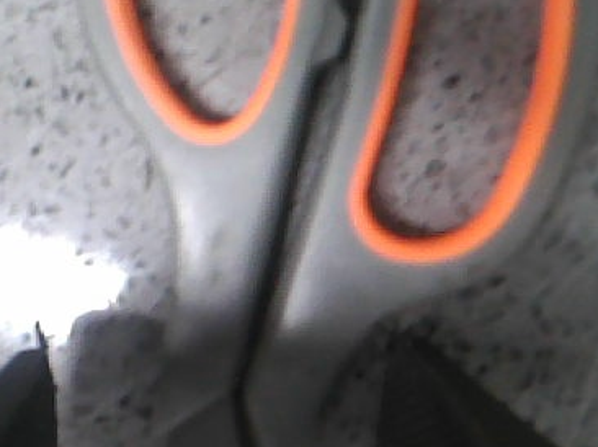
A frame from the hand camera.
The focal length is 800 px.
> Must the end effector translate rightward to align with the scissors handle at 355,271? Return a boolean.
true
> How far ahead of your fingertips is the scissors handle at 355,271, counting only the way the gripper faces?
About 7 millimetres.
